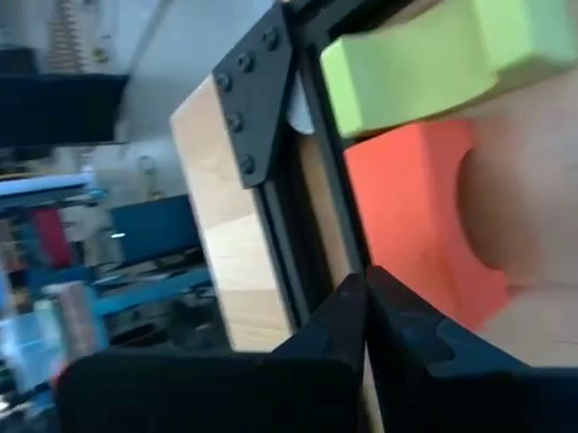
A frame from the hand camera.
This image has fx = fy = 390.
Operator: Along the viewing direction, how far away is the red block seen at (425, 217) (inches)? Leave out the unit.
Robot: 4.5
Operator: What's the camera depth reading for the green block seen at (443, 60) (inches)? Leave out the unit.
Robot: 4.4
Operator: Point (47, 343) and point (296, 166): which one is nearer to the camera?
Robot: point (296, 166)
